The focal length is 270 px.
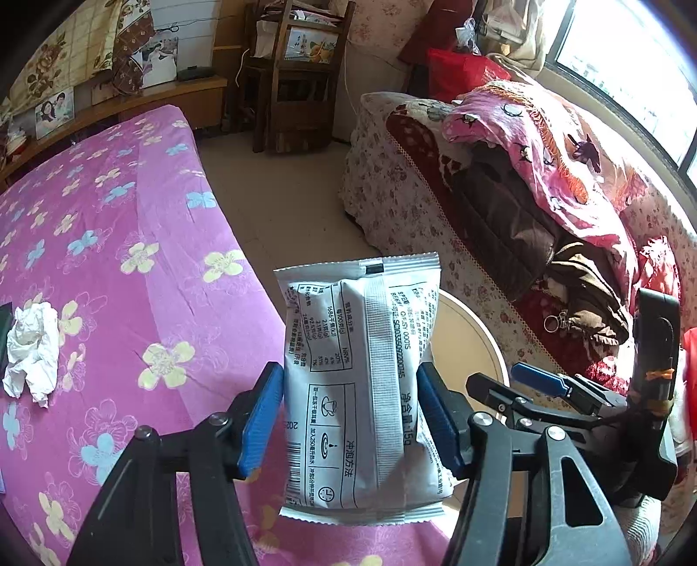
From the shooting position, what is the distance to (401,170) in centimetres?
63.9

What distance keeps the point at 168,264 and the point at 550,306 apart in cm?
59.6

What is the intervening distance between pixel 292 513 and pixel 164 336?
0.449ft

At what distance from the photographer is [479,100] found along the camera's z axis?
408 millimetres

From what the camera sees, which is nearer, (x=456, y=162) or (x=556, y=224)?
(x=556, y=224)

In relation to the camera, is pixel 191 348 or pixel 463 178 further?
pixel 463 178

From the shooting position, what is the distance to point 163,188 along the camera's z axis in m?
0.235

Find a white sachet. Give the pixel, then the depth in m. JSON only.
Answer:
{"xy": [361, 379], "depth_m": 0.105}

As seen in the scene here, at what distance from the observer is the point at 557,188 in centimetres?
41.9

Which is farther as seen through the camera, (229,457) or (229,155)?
(229,155)

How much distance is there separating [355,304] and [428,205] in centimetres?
57.2

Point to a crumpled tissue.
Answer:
[32, 343]

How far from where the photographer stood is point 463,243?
53.2cm

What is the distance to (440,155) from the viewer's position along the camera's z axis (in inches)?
20.63

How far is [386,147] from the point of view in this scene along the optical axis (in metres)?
0.651

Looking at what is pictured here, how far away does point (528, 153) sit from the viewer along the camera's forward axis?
0.368 meters

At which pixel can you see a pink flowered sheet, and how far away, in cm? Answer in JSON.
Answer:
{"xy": [130, 270], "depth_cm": 16.8}

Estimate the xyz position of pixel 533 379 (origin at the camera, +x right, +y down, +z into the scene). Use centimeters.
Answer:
(16.3, 7.1, 18.6)

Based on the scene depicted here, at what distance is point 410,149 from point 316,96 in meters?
1.002

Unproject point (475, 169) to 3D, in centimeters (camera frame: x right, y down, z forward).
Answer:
(25.1, -25.6, 44.0)
